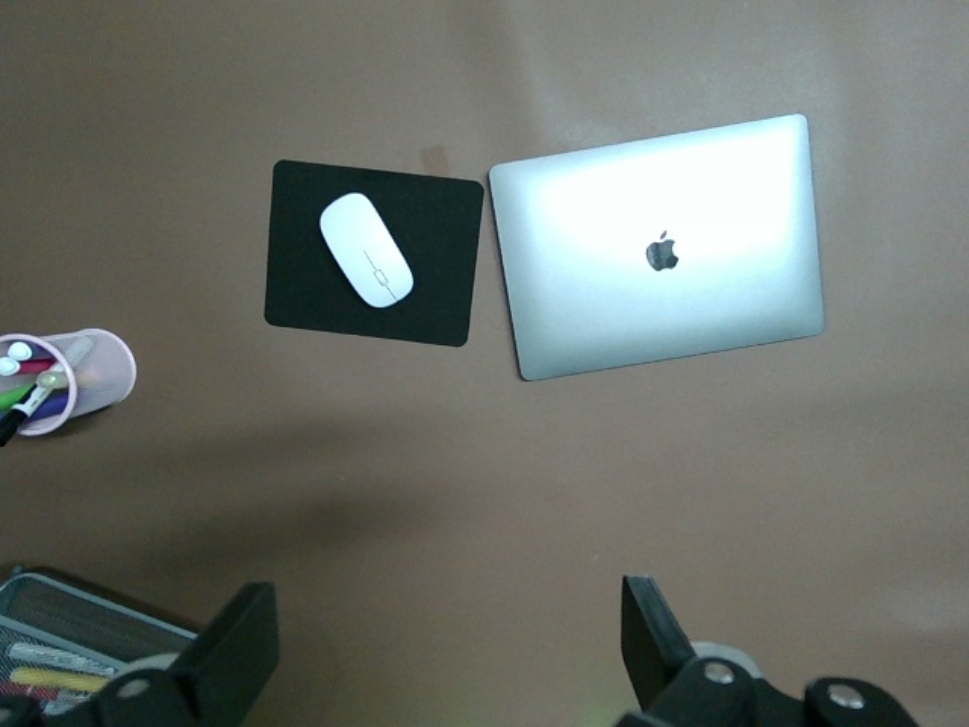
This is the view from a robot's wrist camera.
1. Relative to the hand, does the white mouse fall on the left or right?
Left
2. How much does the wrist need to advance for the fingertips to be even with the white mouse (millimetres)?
Approximately 411mm
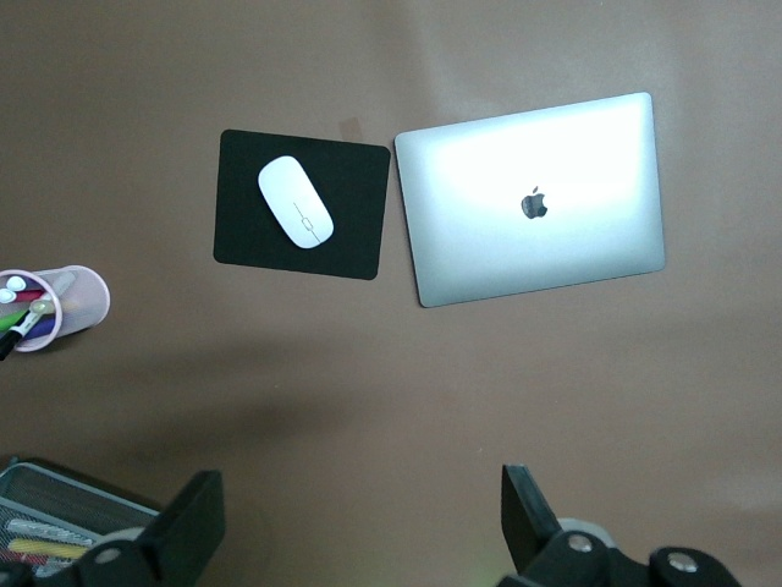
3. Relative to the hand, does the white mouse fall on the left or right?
Left
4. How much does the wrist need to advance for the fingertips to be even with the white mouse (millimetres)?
Approximately 411mm
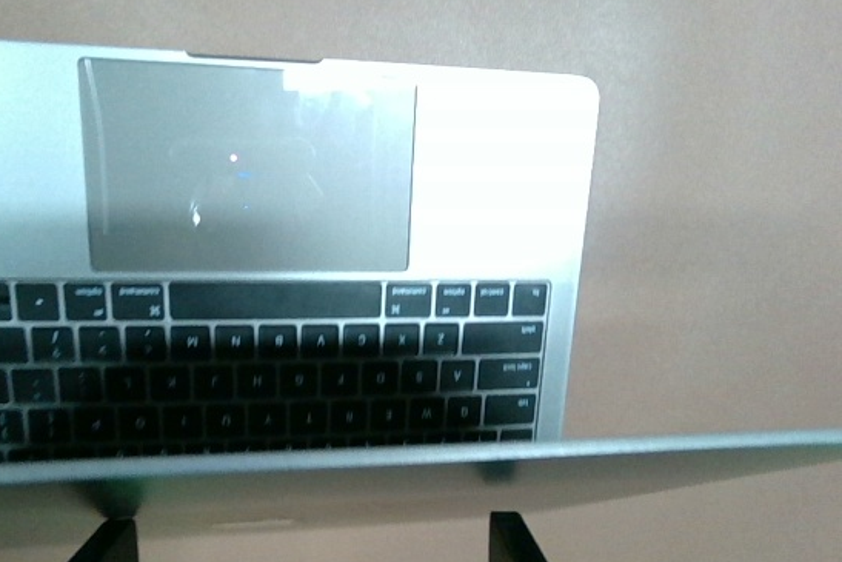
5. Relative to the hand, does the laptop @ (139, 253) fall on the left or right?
Left
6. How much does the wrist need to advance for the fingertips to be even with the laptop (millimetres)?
Approximately 92mm
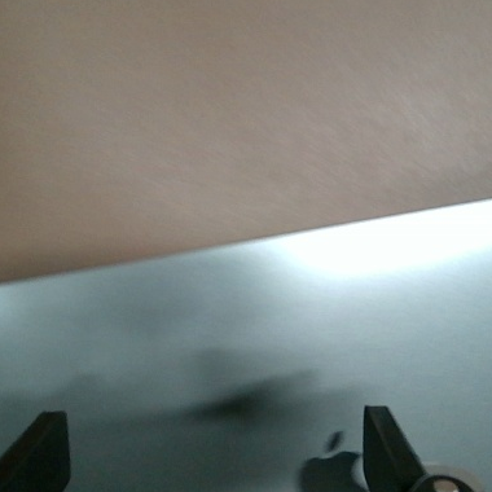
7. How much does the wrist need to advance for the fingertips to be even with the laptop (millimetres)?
Approximately 53mm
